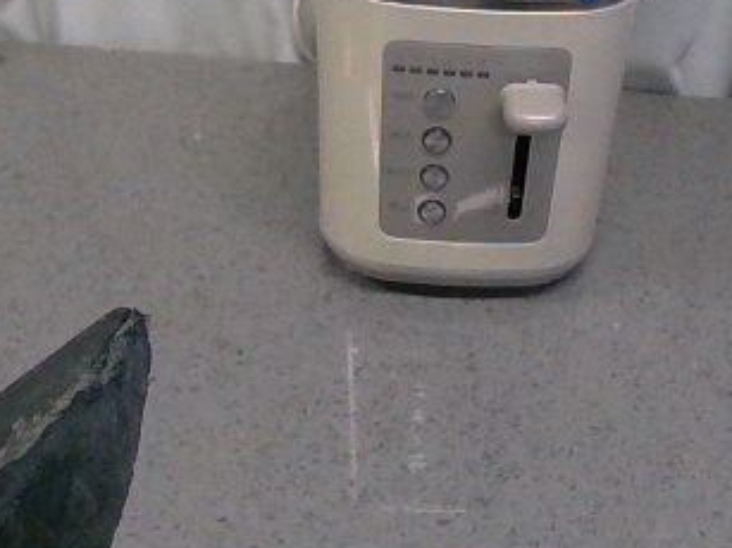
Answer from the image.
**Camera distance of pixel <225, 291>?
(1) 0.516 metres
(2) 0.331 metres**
(1) 0.516 metres

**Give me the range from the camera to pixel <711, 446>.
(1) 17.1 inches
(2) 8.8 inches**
(1) 17.1 inches

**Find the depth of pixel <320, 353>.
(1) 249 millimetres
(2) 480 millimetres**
(2) 480 millimetres

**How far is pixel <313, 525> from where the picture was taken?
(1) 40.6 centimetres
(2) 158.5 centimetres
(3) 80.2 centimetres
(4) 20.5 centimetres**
(1) 40.6 centimetres

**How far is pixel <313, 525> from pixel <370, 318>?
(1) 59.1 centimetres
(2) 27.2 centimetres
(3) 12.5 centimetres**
(3) 12.5 centimetres

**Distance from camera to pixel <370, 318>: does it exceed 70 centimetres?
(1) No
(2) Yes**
(1) No

